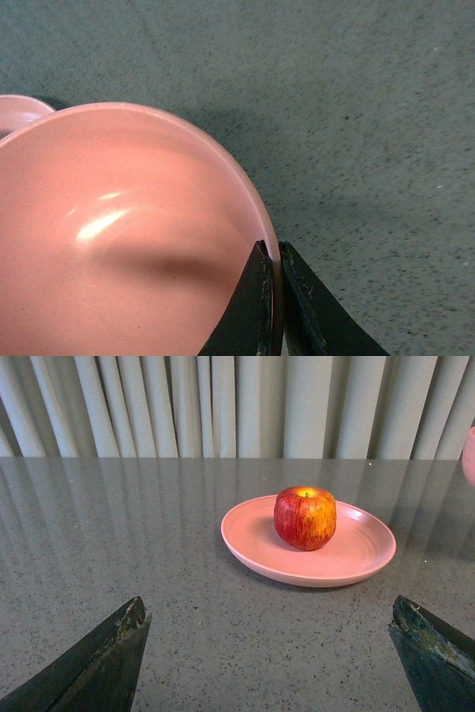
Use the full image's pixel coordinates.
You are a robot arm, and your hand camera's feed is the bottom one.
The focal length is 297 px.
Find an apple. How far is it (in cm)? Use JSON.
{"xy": [306, 517], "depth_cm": 30.4}
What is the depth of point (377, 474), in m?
0.620
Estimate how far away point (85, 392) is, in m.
0.629
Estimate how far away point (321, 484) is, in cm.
56.6
